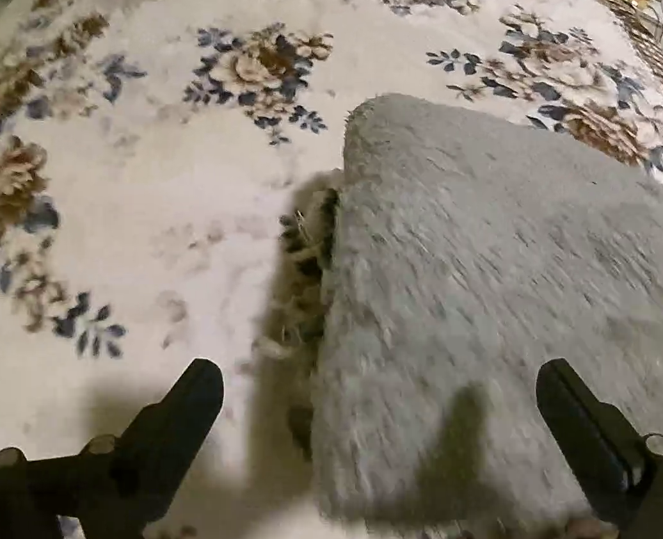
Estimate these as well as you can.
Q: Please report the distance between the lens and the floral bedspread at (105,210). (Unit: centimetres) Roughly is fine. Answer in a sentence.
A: By my estimate, the floral bedspread at (105,210) is 35 centimeters from the camera.
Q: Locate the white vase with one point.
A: I can't see the white vase here.
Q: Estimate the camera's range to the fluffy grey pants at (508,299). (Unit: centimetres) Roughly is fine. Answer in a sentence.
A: The fluffy grey pants at (508,299) appear at a camera distance of 16 centimeters.
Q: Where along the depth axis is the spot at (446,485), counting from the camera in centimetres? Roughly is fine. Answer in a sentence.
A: Relative to the camera, the spot at (446,485) sits at a depth of 12 centimeters.
